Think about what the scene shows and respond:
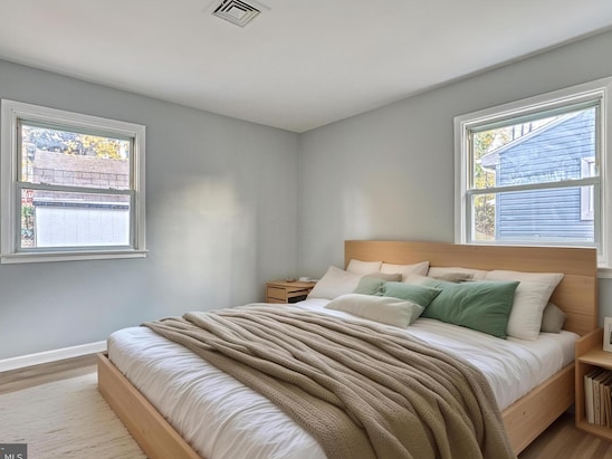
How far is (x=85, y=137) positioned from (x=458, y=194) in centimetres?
341

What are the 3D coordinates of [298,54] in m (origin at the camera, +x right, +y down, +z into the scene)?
(-0.06, -1.33, 2.77)

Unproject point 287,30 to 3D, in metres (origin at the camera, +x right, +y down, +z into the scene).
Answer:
(-0.12, -1.34, 2.45)

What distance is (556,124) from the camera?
2.73 metres

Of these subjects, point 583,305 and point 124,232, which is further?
point 124,232

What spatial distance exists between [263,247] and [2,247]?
8.19 feet

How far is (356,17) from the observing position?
229 centimetres

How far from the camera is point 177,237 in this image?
3816mm

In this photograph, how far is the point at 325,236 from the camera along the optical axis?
4.52 meters

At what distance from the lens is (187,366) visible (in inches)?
68.3

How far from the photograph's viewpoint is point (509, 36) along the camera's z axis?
8.13 ft

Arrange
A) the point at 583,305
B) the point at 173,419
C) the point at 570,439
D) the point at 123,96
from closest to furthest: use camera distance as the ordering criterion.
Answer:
1. the point at 173,419
2. the point at 570,439
3. the point at 583,305
4. the point at 123,96

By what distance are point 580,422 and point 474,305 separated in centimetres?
86

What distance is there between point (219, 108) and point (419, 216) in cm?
241

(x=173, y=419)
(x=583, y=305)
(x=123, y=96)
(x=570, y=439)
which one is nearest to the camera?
(x=173, y=419)

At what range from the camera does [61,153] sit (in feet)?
10.6

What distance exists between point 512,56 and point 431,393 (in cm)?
262

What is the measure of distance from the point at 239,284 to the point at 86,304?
5.17ft

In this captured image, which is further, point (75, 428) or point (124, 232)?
point (124, 232)

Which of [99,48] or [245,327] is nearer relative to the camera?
[245,327]

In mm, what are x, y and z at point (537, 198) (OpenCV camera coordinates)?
(1799, -243, 2818)

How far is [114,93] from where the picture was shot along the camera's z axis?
3.43m

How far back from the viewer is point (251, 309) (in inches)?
105
